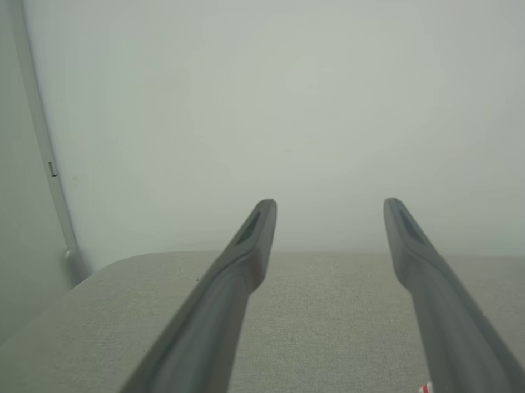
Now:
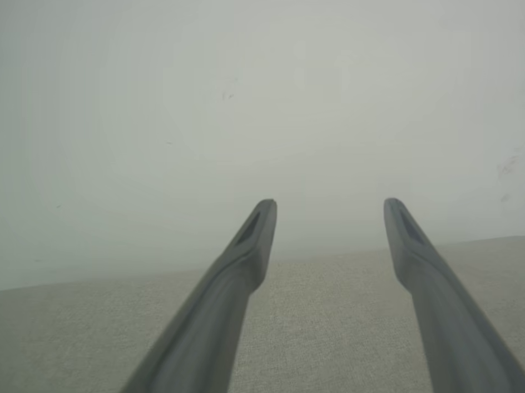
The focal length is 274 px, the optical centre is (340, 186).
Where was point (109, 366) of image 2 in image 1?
[264, 306]
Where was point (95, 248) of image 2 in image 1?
[223, 230]
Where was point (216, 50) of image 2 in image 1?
[328, 76]
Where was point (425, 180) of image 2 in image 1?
[506, 192]
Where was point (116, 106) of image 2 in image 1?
[251, 120]
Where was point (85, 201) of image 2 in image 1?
[221, 192]
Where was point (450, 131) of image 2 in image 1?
out of view
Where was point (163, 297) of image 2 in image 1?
[289, 267]
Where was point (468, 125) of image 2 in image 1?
out of view
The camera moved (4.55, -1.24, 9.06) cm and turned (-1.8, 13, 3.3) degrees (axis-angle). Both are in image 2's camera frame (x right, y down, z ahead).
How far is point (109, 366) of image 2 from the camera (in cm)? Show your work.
Match in image 1: (264, 306)
Lens distortion: too large to triangulate
Estimated depth ≈ 24.1 cm
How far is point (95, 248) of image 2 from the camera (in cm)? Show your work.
Match in image 1: (223, 230)
Lens distortion: too large to triangulate
Estimated depth ≈ 52.6 cm
